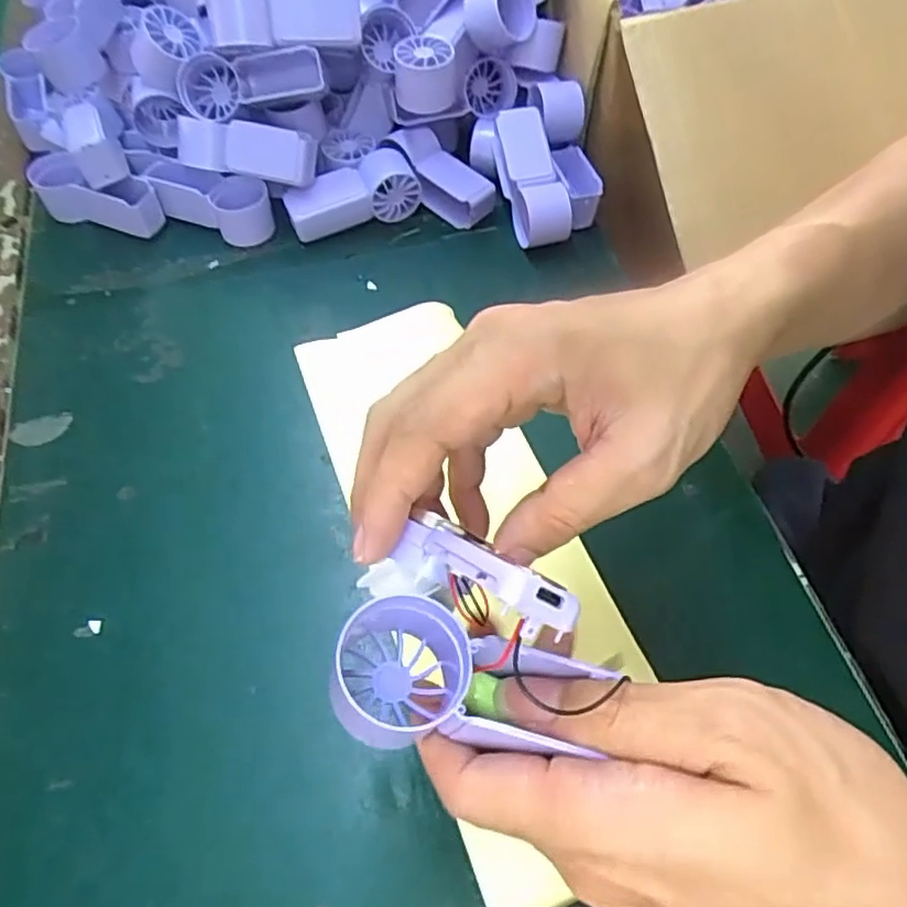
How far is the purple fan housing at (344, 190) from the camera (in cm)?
48.2
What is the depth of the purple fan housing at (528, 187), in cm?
47.2
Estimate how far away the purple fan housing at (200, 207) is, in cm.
47.5
